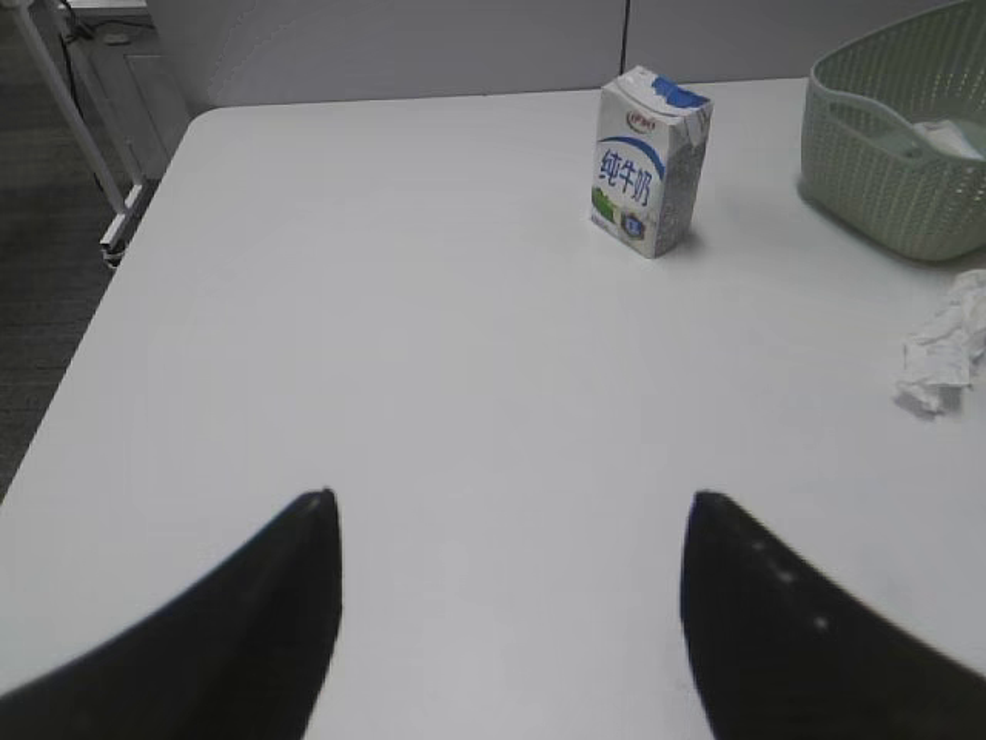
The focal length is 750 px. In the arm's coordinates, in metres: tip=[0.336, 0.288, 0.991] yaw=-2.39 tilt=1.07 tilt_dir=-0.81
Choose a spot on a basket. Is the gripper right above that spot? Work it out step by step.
Basket: at (912, 196)
Where the gripper would land: below the image
Gap right in the image ≈ 0.248 m
Gap up in the image ≈ 0.325 m
Image right, in the arm's axes = (cos(yaw), sin(yaw)) = (cos(-2.39), sin(-2.39)) = (-0.731, -0.683)
Image up, in the arm's axes = (-sin(yaw), cos(yaw)) = (0.683, -0.731)
Move = gap right × image right + gap up × image up = 0.248 × (-0.731, -0.683) + 0.325 × (0.683, -0.731) = (0.041, -0.407) m
Goal = tip + move = (0.336, 0.288) + (0.041, -0.407) = (0.377, -0.119) m
Length of the move = √(0.041² + (-0.407)²) = 0.409 m
Lined up (within 0.02 m)? 0.409 ≥ 0.02, so no
